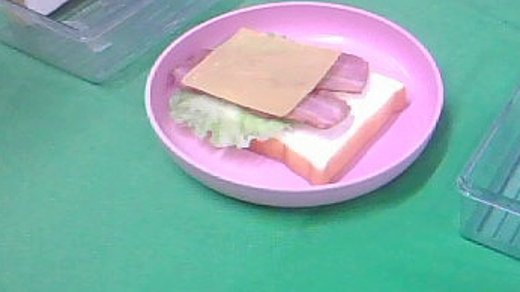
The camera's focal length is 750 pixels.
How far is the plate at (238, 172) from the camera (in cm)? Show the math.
Real span ≈ 19.7 cm
Edges: (146, 103), (442, 103)
Span in the image = 442 - 146 = 296 px
Depth = focal length × real span / span in the image = 750 × 19.7 / 296 = 49.9 cm
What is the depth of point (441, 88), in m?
0.513
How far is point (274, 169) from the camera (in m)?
0.497
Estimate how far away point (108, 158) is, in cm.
50.5
